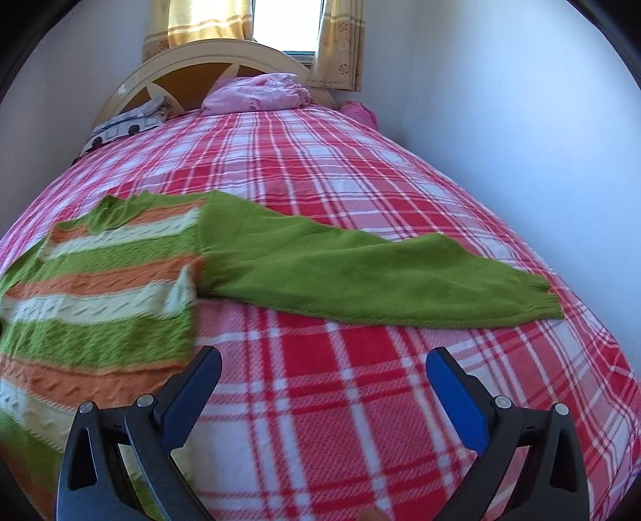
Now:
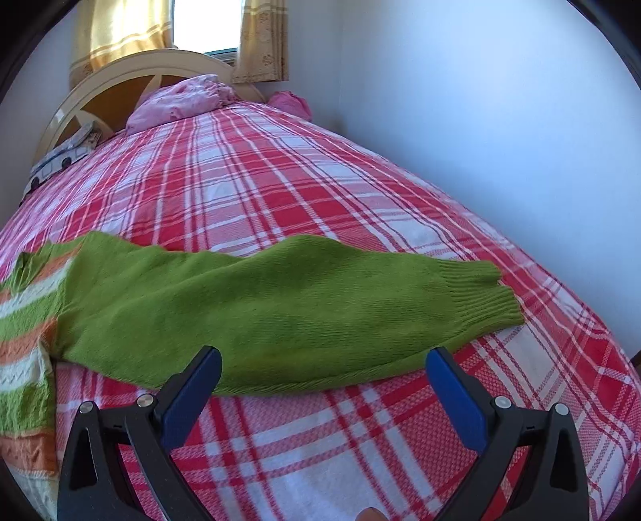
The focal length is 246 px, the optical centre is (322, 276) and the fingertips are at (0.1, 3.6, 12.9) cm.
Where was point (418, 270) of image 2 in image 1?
[505, 271]
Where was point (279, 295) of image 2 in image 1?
[433, 269]
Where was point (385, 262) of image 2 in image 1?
[485, 263]
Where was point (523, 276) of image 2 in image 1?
[562, 294]
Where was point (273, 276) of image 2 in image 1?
[425, 256]
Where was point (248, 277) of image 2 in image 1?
[411, 253]
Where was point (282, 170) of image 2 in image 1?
[393, 181]
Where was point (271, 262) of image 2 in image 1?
[425, 247]
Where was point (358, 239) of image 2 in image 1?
[464, 246]
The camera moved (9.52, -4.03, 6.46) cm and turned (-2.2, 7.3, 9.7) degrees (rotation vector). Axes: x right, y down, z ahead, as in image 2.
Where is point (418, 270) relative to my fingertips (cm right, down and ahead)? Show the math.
Match in image 1: (505, 271)
Lens distortion: too large to triangulate
Depth ≈ 17.6 cm
Right of the camera ≈ 7.3 cm
Down from the camera ≈ -0.4 cm
From the fingertips = (right, down, depth) − fingertips = (7.3, -0.4, 17.6) − (0.1, 3.6, 12.9) = (7.2, -4.0, 4.7) cm
Between the fingers? no
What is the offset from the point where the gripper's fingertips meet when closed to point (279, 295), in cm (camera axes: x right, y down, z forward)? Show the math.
Match in image 1: (433, 269)
Lens distortion: too large to triangulate
Depth ≈ 15.1 cm
Right of the camera = (x − centre x) × depth / focal length = (279 − 322) × 15.1 / 246 = -2.6 cm
Down from the camera = (y − centre y) × depth / focal length = (295 − 276) × 15.1 / 246 = 1.2 cm
From the fingertips = (right, down, depth) − fingertips = (-2.6, 1.2, 15.1) − (0.1, 3.6, 12.9) = (-2.7, -2.4, 2.2) cm
Between the fingers? no
